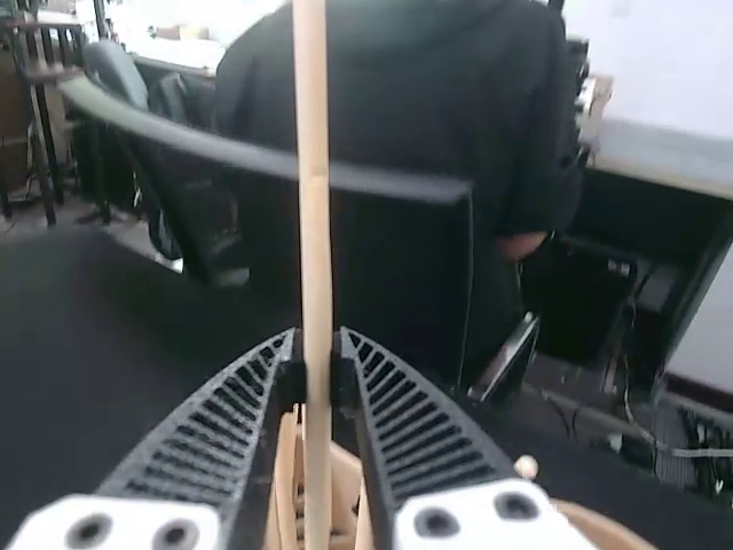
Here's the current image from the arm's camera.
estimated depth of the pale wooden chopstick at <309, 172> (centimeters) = 11.9
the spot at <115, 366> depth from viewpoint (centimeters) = 44.0
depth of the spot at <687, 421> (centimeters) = 132.9
